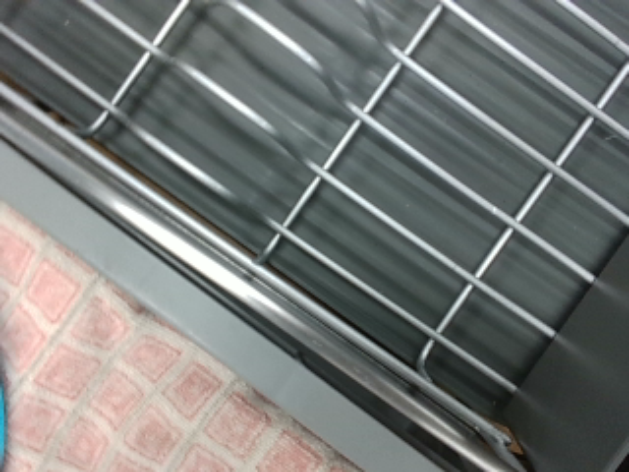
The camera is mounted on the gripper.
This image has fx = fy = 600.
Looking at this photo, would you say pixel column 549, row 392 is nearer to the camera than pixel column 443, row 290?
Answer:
yes
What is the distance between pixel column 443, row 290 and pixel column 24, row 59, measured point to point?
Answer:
Looks like 22.3 cm.
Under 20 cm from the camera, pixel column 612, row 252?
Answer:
no
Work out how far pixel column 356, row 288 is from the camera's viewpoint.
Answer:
Depth: 28.2 cm.
